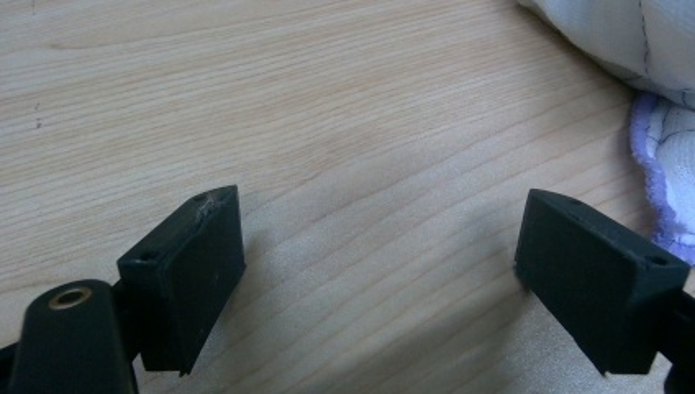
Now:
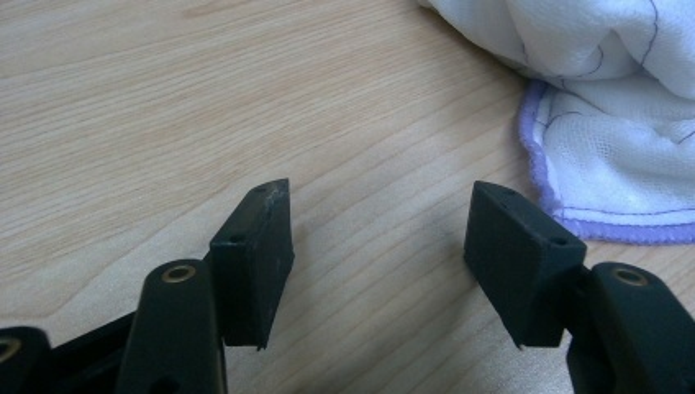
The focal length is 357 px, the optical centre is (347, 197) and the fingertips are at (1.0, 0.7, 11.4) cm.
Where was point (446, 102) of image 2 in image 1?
[547, 108]
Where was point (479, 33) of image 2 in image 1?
[591, 37]
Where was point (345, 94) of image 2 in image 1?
[439, 90]
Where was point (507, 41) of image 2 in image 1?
[627, 48]
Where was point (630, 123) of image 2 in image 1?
out of view
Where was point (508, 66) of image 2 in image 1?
[615, 75]
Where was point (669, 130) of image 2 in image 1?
out of view
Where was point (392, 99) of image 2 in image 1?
[488, 100]
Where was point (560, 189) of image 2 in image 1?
[681, 212]
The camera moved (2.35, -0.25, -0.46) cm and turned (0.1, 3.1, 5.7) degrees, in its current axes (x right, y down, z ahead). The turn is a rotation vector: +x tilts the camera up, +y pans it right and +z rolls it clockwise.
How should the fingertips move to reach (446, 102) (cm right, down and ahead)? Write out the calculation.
Match in image 1: (547, 108)
Lens distortion: small
With the camera's turn undone = (547, 108) rotated by (-0.1, -3.1, -5.7) degrees = (513, 93)
Parallax in x = 513 − 446 = 67 px
Pixels from centre = 513 − 347 = 166 px
Depth = (focal length × move right − pixels from centre × move ahead) ÷ parallax = (357 × 2.35 − 166 × (-0.46)) ÷ 67 = (838.95 − (-76.36)) ÷ 67 = 915.31 ÷ 67 = 13.7 cm
Right of the camera = (x − centre x) × depth ÷ focal length = (446 − 347) × 13.7 ÷ 357 = 3.8 cm
Down from the camera = (y − centre y) × depth ÷ focal length = (102 − 197) × 13.7 ÷ 357 = -3.6 cm
Offset = (right, down, depth) − fingertips = (3.8, -3.6, 13.7) − (1.0, 0.7, 11.4) = (2.8, -4.3, 2.3) cm
Is that point where the fingertips would close? no
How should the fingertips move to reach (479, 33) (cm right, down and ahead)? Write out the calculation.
Match in image 1: (591, 37)
Lens distortion: small
With the camera's turn undone = (591, 37) rotated by (-0.1, -3.1, -5.7) degrees = (547, 21)
Parallax in x = 547 − 479 = 68 px
Pixels from centre = 547 − 347 = 200 px
Depth = (focal length × move right − pixels from centre × move ahead) ÷ parallax = (357 × 2.35 − 200 × (-0.46)) ÷ 68 = (838.95 − (-92)) ÷ 68 = 930.95 ÷ 68 = 13.7 cm
Right of the camera = (x − centre x) × depth ÷ focal length = (479 − 347) × 13.7 ÷ 357 = 5.1 cm
Down from the camera = (y − centre y) × depth ÷ focal length = (33 − 197) × 13.7 ÷ 357 = -6.3 cm
Offset = (right, down, depth) − fingertips = (5.1, -6.3, 13.7) − (1.0, 0.7, 11.4) = (4.1, -7.0, 2.3) cm
Is that point where the fingertips would close? no
